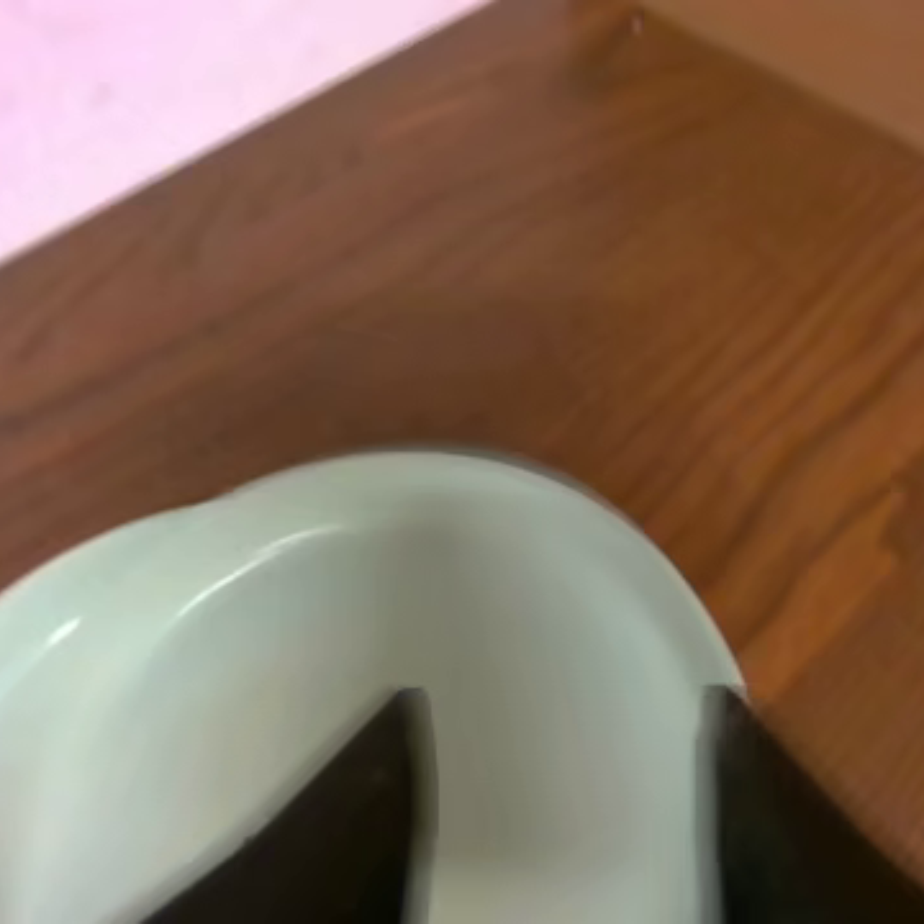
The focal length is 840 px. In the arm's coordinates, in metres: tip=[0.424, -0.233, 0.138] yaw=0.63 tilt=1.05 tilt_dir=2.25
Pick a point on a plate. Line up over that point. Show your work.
Plate: pixel (132, 704)
Going straight down, the gripper lands at: (600, 922)
Error right in the picture ≈ -0.131 m
Error up in the picture ≈ 0.052 m
Picture right, in the arm's axes = (cos(yaw), sin(yaw)) = (cos(0.63), sin(0.63)) = (0.808, 0.589)
Picture up, in the arm's axes = (-sin(yaw), cos(yaw)) = (-0.589, 0.808)
Move = error right * picture right + error up * picture up = -0.131 * (0.808, 0.589) + 0.052 * (-0.589, 0.808) = (-0.136, -0.035) m
Target = tip + move = (0.424, -0.233) + (-0.136, -0.035) = (0.288, -0.268) m
Length of the move = sqrt((-0.136)^2 + (-0.035)^2) = 0.140 m
Already lined up (within 0.02 m)? 0.140 >= 0.02, so no
